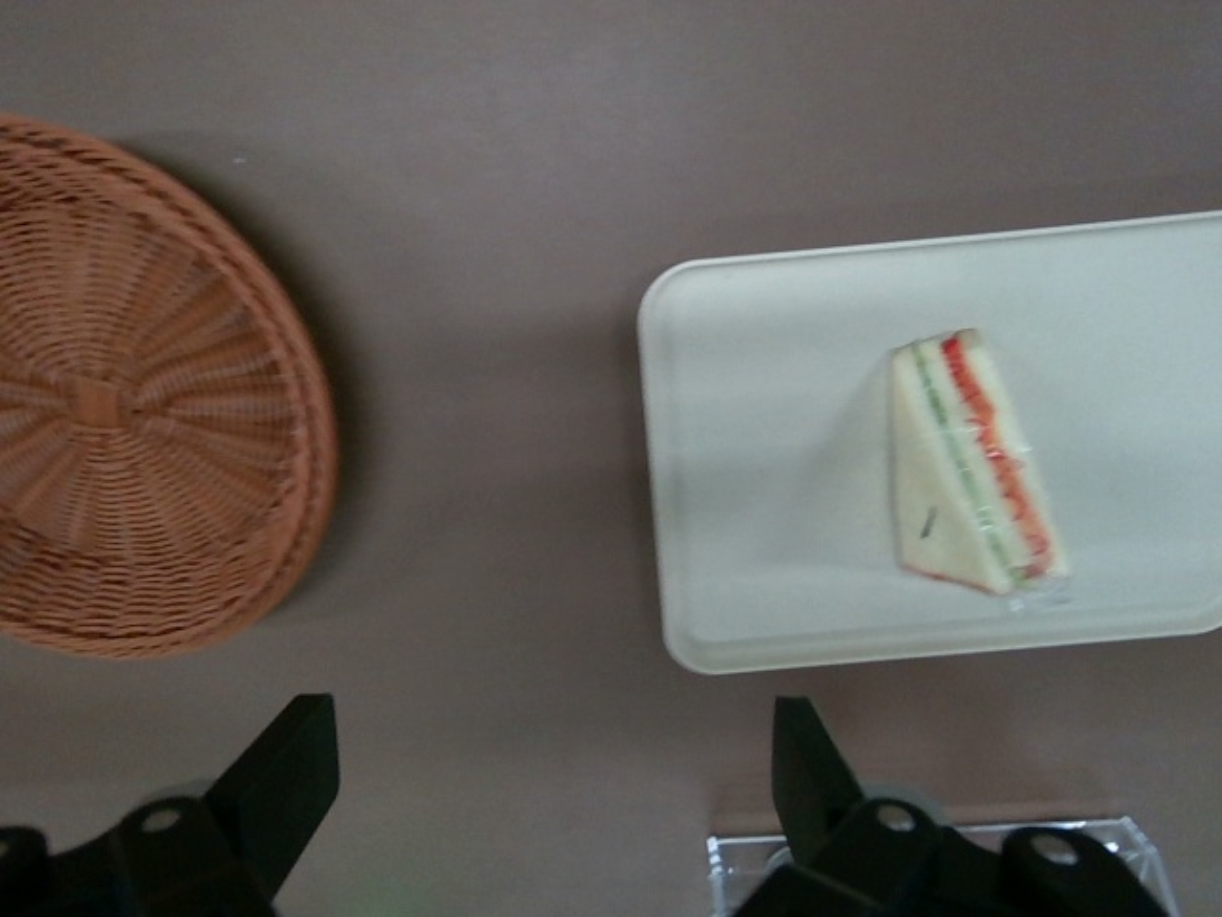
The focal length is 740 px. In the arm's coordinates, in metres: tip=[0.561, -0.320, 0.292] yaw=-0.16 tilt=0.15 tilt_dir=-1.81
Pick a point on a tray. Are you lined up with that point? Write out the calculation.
Tray: at (764, 478)
Where the gripper would land: (597, 404)
Error right in the image ≈ 0.100 m
Error up in the image ≈ -0.048 m
Image right, in the arm's axes = (cos(yaw), sin(yaw)) = (cos(-0.16), sin(-0.16)) = (0.987, -0.159)
Image up, in the arm's axes = (-sin(yaw), cos(yaw)) = (0.159, 0.987)
Move = error right * image right + error up * image up = 0.100 * (0.987, -0.159) + (-0.048) * (0.159, 0.987) = (0.091, -0.063) m
Target = tip + move = (0.561, -0.320) + (0.091, -0.063) = (0.652, -0.383) m
Distance to move = sqrt(0.091^2 + (-0.063)^2) = 0.111 m
Lined up (within 0.02 m)? 0.111 >= 0.02, so no
